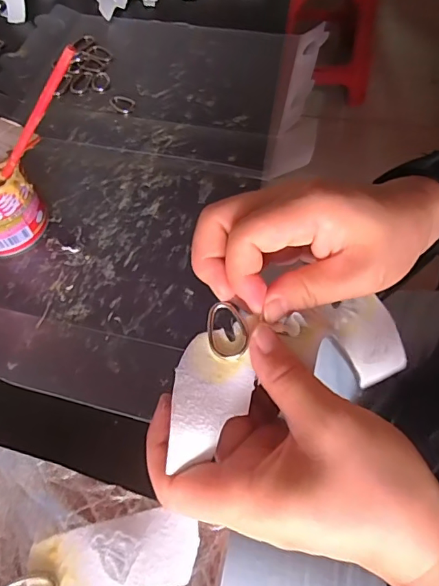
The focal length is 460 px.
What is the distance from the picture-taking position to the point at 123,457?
0.303 m

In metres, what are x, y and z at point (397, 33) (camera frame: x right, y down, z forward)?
(0.651, -0.948, 1.570)

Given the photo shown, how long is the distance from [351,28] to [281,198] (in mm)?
1679

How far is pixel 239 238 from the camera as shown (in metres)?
0.216

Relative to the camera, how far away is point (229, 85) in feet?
1.482

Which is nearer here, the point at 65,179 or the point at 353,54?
the point at 65,179

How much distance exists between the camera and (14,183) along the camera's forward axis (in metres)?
0.321

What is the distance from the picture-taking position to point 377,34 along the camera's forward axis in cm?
158.1

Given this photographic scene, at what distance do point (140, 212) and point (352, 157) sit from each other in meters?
1.168

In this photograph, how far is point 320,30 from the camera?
1.526 feet

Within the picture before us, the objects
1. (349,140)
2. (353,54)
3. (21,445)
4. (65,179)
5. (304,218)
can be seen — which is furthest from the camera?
(353,54)

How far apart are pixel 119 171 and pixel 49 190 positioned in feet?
0.211

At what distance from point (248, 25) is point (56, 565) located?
58.4 centimetres

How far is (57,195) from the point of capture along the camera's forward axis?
0.398m

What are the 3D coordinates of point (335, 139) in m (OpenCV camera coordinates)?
(0.367, -0.492, 1.406)

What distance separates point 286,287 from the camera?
22.6 cm

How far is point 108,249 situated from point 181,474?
0.212 metres

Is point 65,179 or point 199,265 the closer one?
point 199,265

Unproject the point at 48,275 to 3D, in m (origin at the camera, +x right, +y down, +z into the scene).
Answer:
(-0.134, -0.016, 0.362)

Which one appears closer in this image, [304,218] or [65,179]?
[304,218]

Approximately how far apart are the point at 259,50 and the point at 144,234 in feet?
0.879

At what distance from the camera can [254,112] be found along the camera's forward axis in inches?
17.16

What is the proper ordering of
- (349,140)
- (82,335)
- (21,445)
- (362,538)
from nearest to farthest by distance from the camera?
(362,538) < (21,445) < (82,335) < (349,140)
